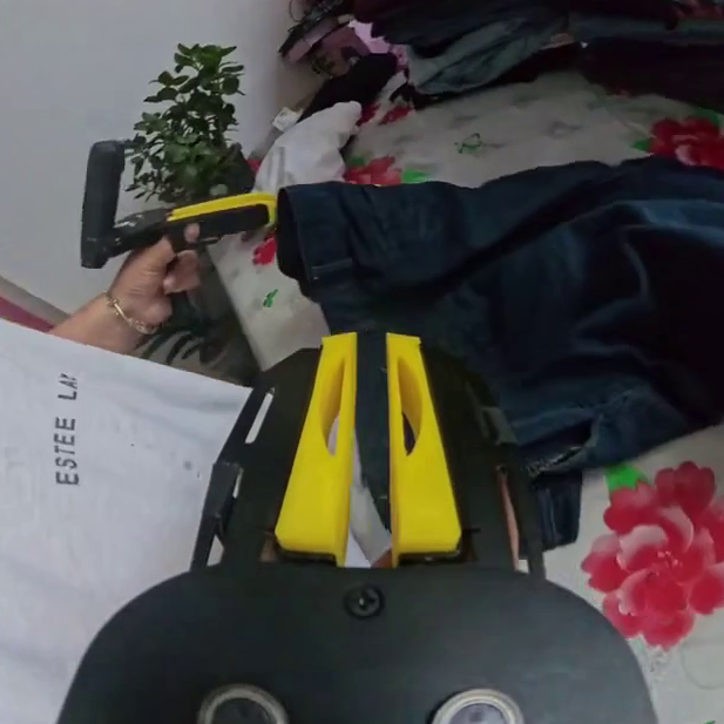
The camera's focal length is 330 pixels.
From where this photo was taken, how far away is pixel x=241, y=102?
About 86.5 centimeters.
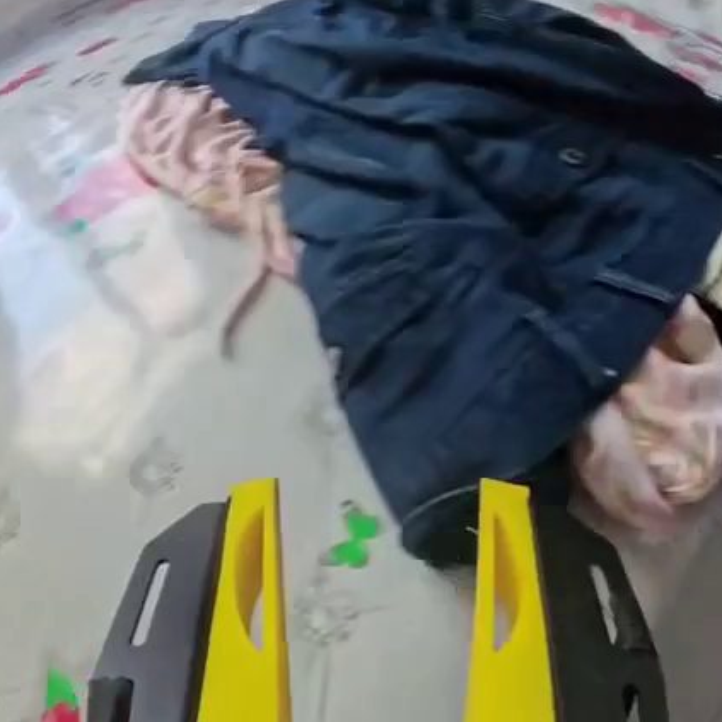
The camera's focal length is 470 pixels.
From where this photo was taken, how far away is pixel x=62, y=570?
About 23.5 centimeters.
